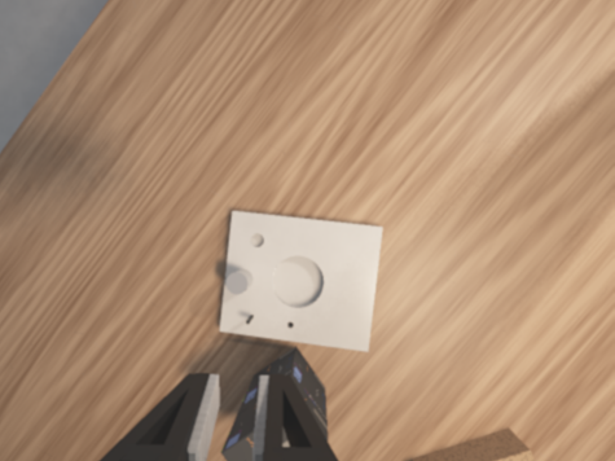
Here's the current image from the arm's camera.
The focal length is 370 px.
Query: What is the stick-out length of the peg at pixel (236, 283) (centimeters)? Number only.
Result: 2.8
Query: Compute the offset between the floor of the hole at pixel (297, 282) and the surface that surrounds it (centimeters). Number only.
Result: 1.2
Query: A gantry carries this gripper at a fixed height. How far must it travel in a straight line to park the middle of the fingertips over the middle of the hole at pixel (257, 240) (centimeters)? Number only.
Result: 4.9
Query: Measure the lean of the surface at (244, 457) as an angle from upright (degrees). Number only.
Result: 90
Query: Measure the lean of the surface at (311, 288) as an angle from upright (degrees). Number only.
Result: 90
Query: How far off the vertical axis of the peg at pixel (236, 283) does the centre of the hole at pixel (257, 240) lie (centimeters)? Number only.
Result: 4.2
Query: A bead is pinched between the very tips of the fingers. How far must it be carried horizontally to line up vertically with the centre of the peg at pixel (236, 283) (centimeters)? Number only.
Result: 5.7
